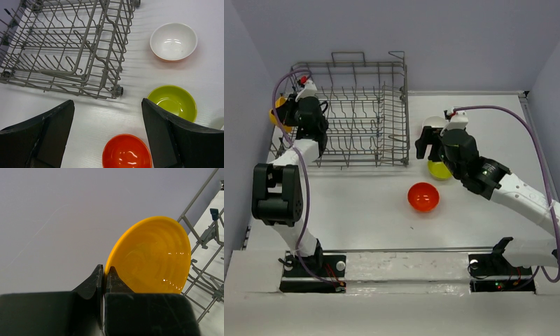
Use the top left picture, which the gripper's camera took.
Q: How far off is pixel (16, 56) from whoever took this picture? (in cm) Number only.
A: 55.0
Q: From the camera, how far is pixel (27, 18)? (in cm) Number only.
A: 58.2
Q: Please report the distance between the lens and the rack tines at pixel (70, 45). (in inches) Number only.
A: 19.1
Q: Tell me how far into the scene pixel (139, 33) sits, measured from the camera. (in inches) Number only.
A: 18.0
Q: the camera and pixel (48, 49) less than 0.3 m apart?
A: No
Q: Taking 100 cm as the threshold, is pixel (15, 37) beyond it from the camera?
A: No
